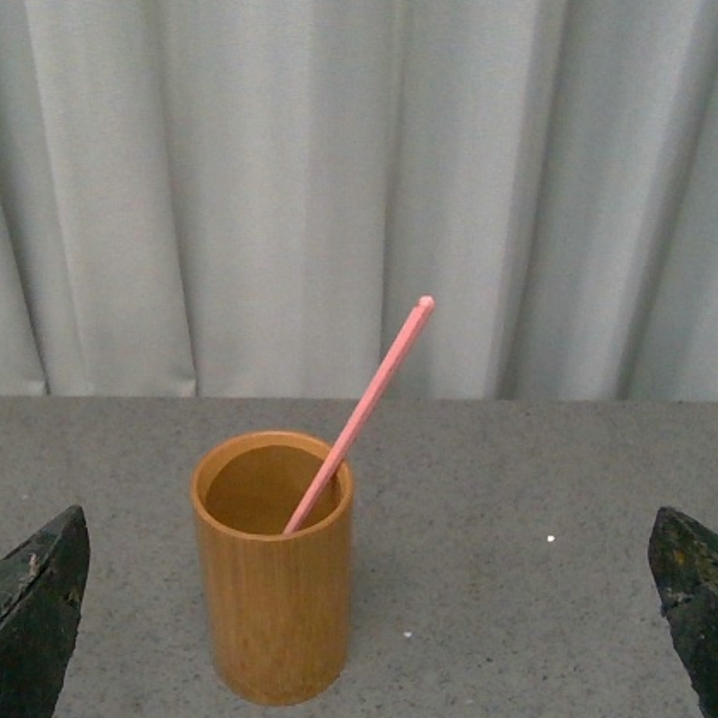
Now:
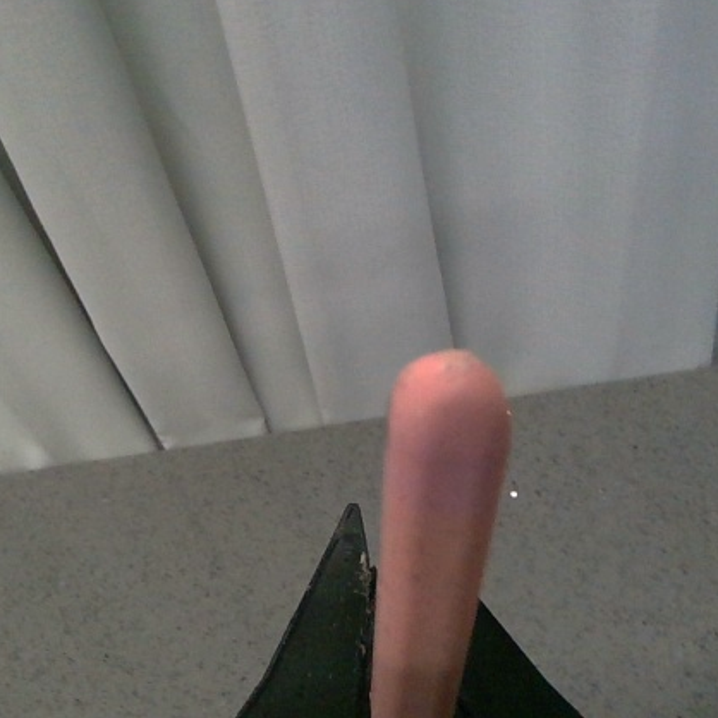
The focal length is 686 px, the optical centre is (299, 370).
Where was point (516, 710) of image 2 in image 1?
on the gripper
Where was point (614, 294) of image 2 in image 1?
[299, 327]
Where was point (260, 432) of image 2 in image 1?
[40, 392]
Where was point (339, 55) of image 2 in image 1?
[112, 120]
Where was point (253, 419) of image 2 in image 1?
[36, 381]
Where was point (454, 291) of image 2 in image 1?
[196, 307]
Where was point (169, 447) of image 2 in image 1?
out of view
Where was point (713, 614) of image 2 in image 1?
hidden
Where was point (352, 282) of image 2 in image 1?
[114, 279]
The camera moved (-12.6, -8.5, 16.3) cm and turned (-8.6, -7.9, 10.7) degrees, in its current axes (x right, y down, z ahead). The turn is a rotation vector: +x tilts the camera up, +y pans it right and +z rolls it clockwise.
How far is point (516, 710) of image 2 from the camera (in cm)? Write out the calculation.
In image 1: it moves with the camera, so can't triangulate
Depth by eye: about 6.2 cm
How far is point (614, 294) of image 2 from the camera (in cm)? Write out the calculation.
In image 1: (299, 327)
Lens distortion: small
Corrected for the turn = (299, 327) rotated by (8.6, 7.9, -10.7) degrees = (377, 213)
Disparity in x = 377 - 614 = -237 px
Pixels from centre = 377 - 299 = 78 px
Depth = (focal length * move right - pixels from centre * move ahead) / disparity = (686 * (-12.6) - 78 * 16.3) / (-237) = (-8643.6 - 1271.4) / (-237) = -9915 / (-237) = 41.8 cm
